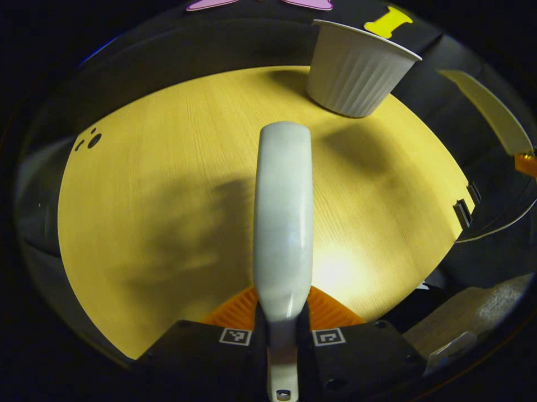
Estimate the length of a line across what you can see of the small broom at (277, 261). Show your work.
Physical span ≈ 3.7 cm
Edges: (253, 261), (312, 262)
Span in the image = sqrt((312 - 253)^2 + (262 - 261)^2) = 59 px
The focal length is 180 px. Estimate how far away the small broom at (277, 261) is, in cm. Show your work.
Depth = focal length * physical span / span in the image = 180 * 3.7 / 59 = 11.3 cm
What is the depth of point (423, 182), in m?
0.282
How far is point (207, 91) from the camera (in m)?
0.287
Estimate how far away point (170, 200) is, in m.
0.221
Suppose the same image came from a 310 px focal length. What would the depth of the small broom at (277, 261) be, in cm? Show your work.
Depth = focal length * physical span / span in the image = 310 * 3.7 / 59 = 19.4 cm
